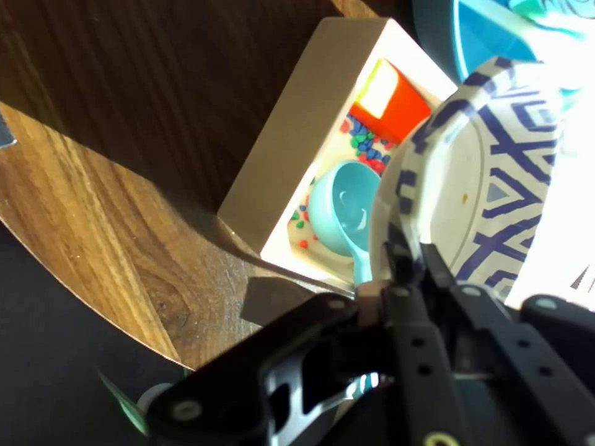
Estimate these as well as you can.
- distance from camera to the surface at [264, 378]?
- 9.3 cm.
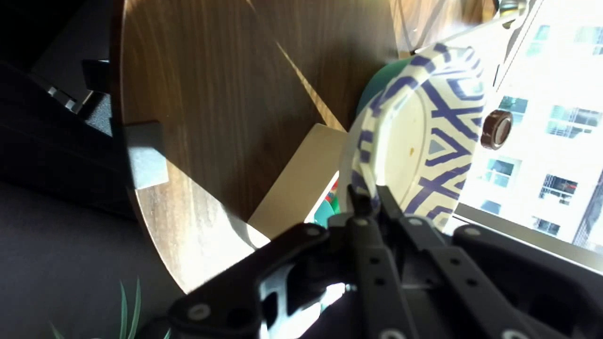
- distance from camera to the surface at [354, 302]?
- 8.2 cm.
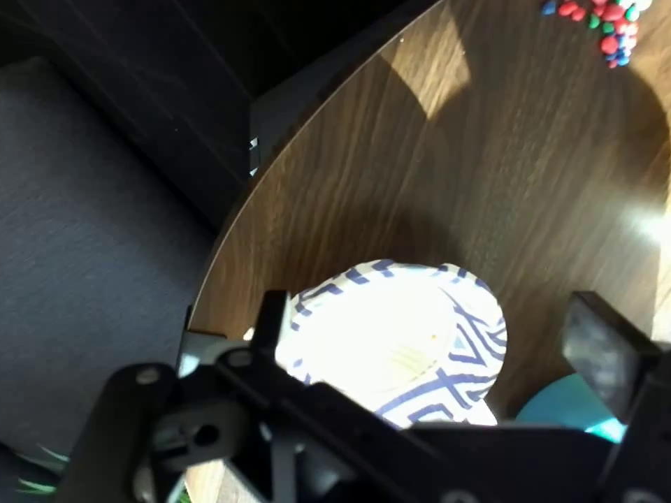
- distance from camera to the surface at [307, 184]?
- 28.3 cm.
